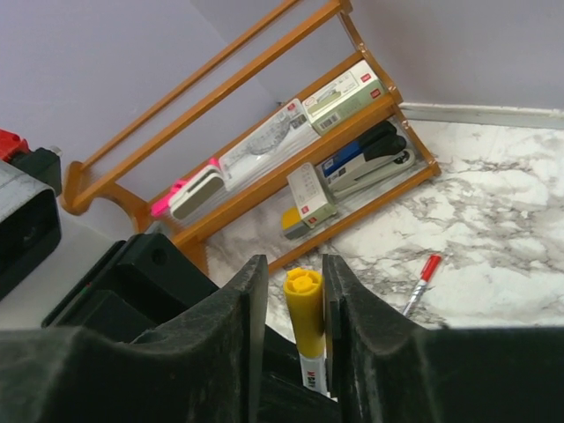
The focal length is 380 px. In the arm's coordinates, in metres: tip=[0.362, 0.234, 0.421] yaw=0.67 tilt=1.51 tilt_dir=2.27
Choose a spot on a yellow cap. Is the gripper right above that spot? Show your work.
Yellow cap: pixel (304, 284)
Where the gripper would land: (479, 408)
Gap right in the picture ≈ 0.015 m (as if seen from straight overhead; perspective puts the point's pixel left of the landing spot)
Gap up in the picture ≈ -0.021 m (as if seen from straight overhead; perspective puts the point's pixel above the landing spot)
Picture right, in the arm's axes = (cos(yaw), sin(yaw)) = (cos(0.67), sin(0.67)) = (0.784, 0.621)
Picture up, in the arm's axes = (-sin(yaw), cos(yaw)) = (-0.621, 0.784)
Move = gap right * picture right + gap up * picture up = 0.015 * (0.784, 0.621) + (-0.021) * (-0.621, 0.784) = (0.025, -0.007) m
Target = tip + move = (0.362, 0.234) + (0.025, -0.007) = (0.387, 0.227) m
Length of the move = sqrt(0.025^2 + (-0.007)^2) = 0.026 m
Lined up (within 0.02 m)? 0.026 >= 0.02, so no
